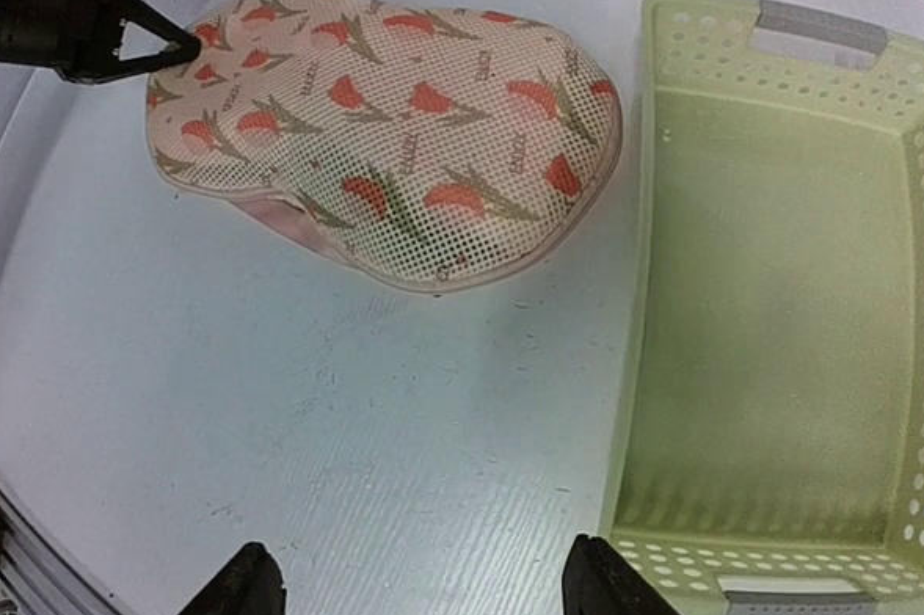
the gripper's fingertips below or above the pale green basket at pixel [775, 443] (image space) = below
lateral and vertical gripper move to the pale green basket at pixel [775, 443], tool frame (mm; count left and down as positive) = -196, 94
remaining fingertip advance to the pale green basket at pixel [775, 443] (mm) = 126
